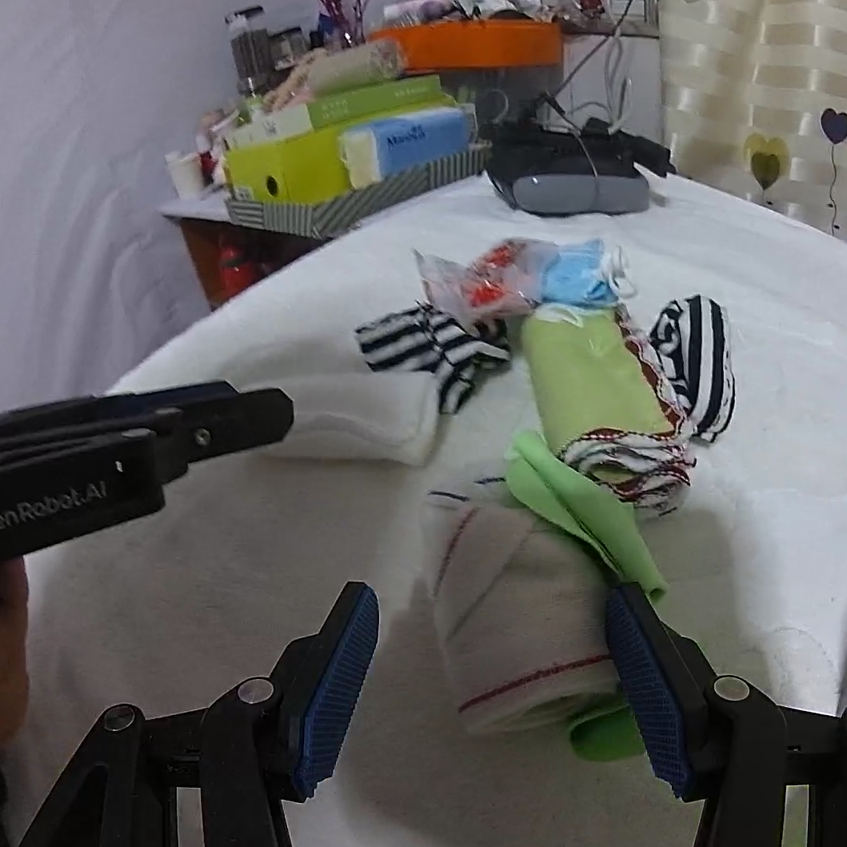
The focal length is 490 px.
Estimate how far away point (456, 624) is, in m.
0.118
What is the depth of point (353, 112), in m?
0.424
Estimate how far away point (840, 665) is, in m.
0.129
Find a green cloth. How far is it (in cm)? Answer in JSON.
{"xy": [585, 378], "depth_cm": 17.3}
